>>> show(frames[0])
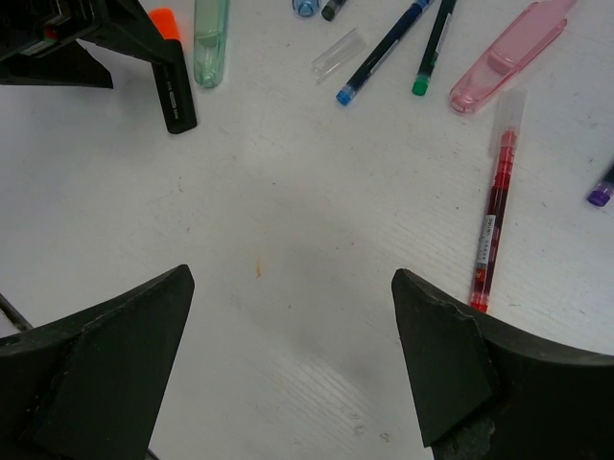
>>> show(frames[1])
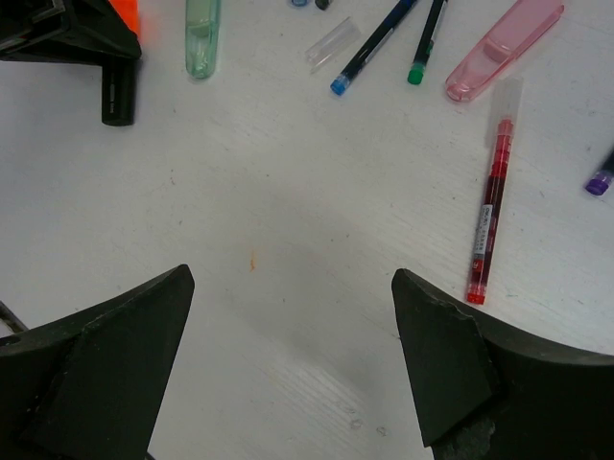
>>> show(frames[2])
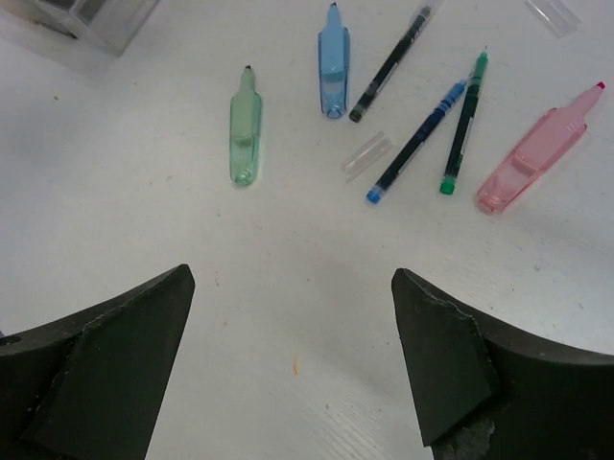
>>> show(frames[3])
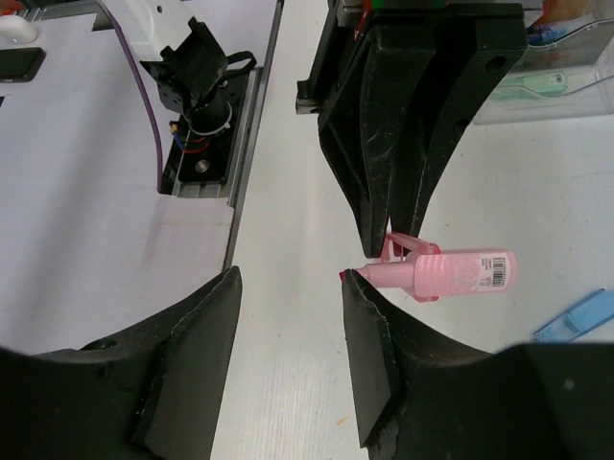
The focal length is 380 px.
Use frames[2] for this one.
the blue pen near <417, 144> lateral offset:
9 cm to the right
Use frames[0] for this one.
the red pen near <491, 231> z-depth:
22 cm
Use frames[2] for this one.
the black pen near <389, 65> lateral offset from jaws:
7 cm to the right
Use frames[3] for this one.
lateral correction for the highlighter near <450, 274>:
right
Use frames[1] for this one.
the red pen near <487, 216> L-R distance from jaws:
11 cm to the right
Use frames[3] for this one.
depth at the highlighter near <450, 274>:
16 cm
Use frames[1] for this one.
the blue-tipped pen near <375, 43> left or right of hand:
right
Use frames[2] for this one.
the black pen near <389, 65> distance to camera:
30 cm
